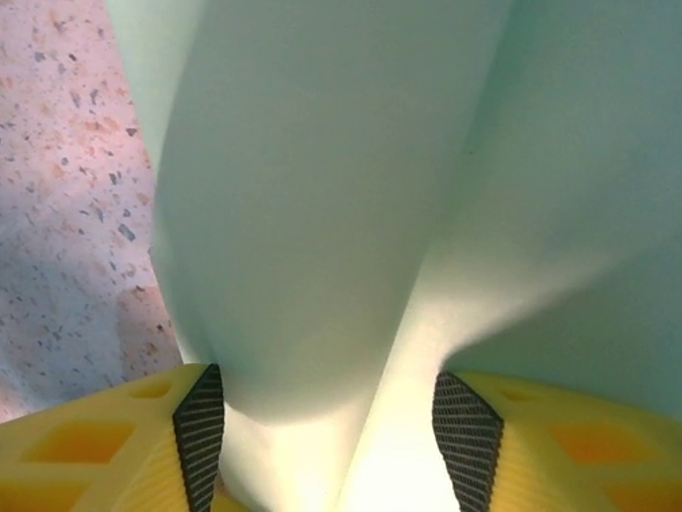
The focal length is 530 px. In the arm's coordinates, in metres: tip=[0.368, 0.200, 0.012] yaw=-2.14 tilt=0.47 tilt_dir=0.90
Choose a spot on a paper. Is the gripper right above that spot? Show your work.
Paper: at (589, 268)
Going straight down, the gripper lands at: (347, 374)
Gap right in the image ≈ 0.036 m
Gap up in the image ≈ 0.031 m
Image right, in the arm's axes = (cos(yaw), sin(yaw)) = (cos(-2.14), sin(-2.14)) = (-0.539, -0.842)
Image up, in the arm's axes = (-sin(yaw), cos(yaw)) = (0.842, -0.539)
Move = gap right * image right + gap up * image up = 0.036 * (-0.539, -0.842) + 0.031 * (0.842, -0.539) = (0.007, -0.047) m
Target = tip + move = (0.368, 0.200) + (0.007, -0.047) = (0.375, 0.153) m
Distance to move = sqrt(0.007^2 + (-0.047)^2) = 0.048 m
Lined up (within 0.02 m)? 0.048 >= 0.02, so no
